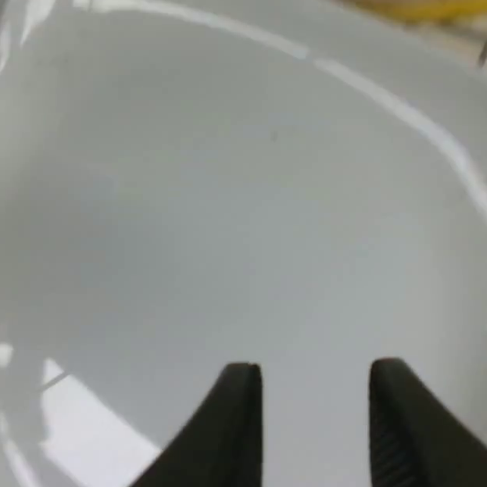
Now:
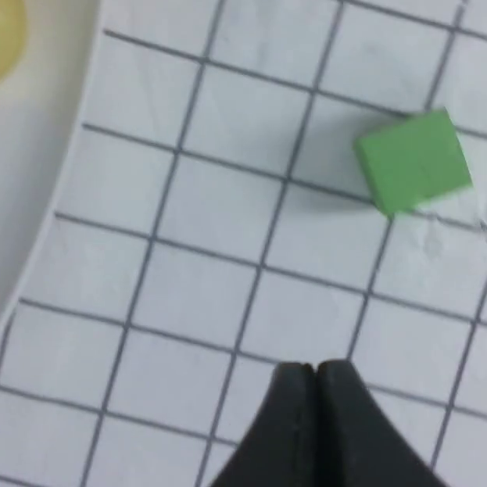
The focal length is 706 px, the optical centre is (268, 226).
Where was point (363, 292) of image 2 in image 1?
out of view
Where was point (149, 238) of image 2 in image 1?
out of view
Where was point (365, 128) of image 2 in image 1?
out of view
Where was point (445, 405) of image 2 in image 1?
out of view
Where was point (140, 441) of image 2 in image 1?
out of view
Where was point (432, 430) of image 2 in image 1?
out of view
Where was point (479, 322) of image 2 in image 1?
out of view
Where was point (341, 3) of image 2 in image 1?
out of view
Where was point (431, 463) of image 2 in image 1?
out of view
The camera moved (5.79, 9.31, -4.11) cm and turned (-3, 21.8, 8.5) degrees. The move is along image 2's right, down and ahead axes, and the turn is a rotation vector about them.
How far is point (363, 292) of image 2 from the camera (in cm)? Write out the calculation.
Same point in image 1: out of view, so can't triangulate
Depth by eye: about 30.2 cm
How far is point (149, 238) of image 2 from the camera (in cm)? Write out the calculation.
Same point in image 1: out of view, so can't triangulate
Depth by eye: about 30.1 cm
